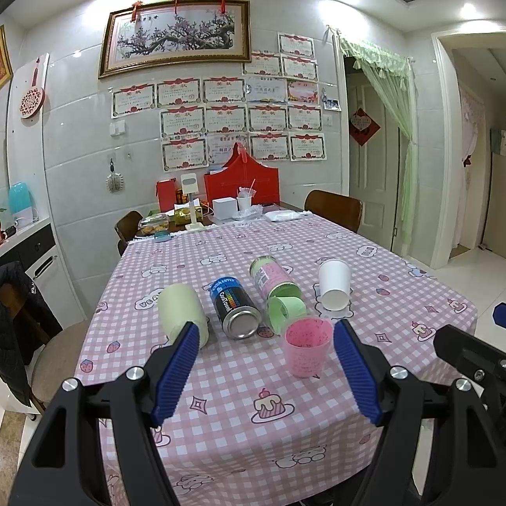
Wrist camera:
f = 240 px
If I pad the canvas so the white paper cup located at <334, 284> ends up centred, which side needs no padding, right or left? left
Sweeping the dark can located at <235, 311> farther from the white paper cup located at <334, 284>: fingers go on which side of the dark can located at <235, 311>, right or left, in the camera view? right
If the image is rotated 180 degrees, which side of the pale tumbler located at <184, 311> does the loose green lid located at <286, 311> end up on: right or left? left
